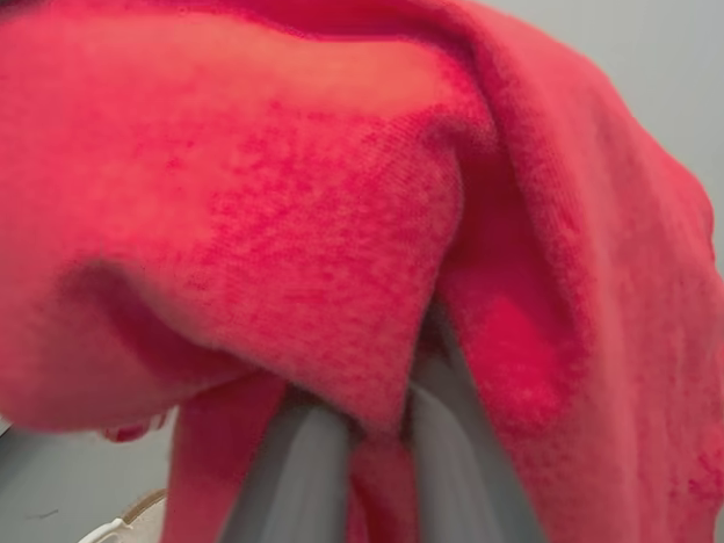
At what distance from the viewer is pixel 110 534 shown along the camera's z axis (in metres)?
0.48

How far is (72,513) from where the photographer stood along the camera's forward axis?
2.160 feet

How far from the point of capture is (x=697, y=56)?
0.56 meters

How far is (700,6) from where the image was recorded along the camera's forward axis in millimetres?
530

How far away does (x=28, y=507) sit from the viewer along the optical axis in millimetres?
671

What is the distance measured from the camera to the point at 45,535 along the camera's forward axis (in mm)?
640

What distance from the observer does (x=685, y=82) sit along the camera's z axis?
22.55 inches

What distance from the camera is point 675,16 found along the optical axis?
541 mm

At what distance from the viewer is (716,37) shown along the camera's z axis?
541mm
